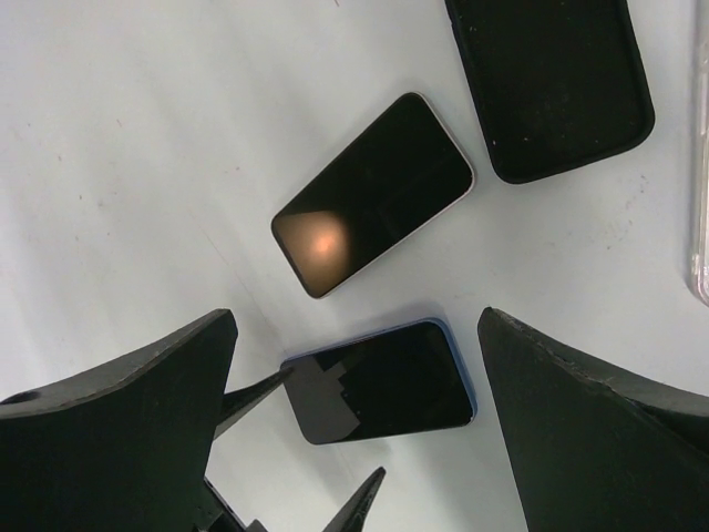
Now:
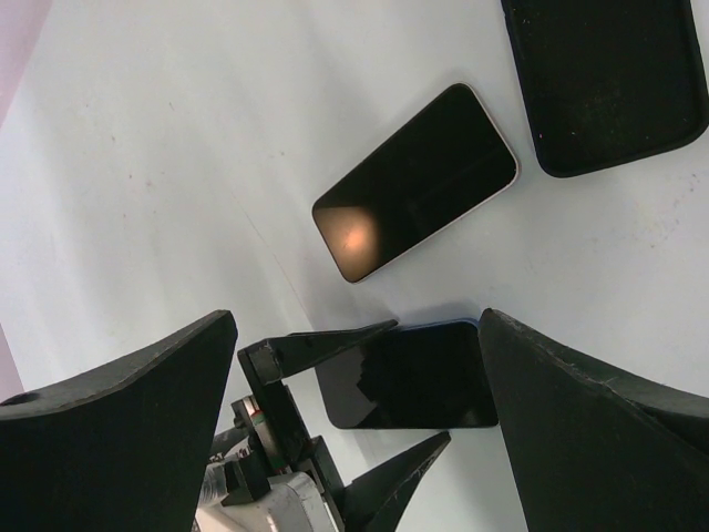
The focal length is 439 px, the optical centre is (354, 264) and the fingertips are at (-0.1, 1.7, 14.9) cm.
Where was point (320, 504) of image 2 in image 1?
out of view
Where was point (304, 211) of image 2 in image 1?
[261, 227]
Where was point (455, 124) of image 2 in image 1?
[410, 132]
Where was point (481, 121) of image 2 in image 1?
[434, 129]
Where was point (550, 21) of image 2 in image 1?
[496, 29]
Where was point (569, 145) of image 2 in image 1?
[523, 151]
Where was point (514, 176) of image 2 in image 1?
[471, 184]
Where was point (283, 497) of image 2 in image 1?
out of view
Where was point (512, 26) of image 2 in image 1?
[459, 33]
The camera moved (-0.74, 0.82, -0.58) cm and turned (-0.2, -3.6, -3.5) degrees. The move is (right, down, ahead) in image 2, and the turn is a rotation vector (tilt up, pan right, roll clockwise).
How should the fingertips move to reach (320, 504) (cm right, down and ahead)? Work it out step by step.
Match in image 1: out of view, so can't triangulate
Depth ≈ 16.6 cm
Right of the camera = (x − centre x) × depth ÷ focal length = (320 − 354) × 16.6 ÷ 439 = -1.3 cm
Down from the camera = (y − centre y) × depth ÷ focal length = (504 − 264) × 16.6 ÷ 439 = 9.1 cm
Offset = (right, down, depth) − fingertips = (-1.3, 9.1, 16.6) − (-0.1, 1.7, 14.9) = (-1.2, 7.4, 1.7) cm
Would the fingertips close on that exact spot? no
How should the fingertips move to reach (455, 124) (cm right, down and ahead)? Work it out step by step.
Match in image 1: (410, 132)
Lens distortion: small
Without the rotation = (410, 132) rotated by (0.2, 3.6, 3.5) degrees = (446, 133)
Parallax in x = 446 − 455 = -9 px, too small to triangulate
Depth ≈ 26.3 cm
Right of the camera = (x − centre x) × depth ÷ focal length = (455 − 354) × 26.3 ÷ 439 = 6.1 cm
Down from the camera = (y − centre y) × depth ÷ focal length = (124 − 264) × 26.3 ÷ 439 = -8.4 cm
Offset = (right, down, depth) − fingertips = (6.1, -8.4, 26.3) − (-0.1, 1.7, 14.9) = (6.2, -10.1, 11.4) cm
Would the fingertips close on that exact spot? no
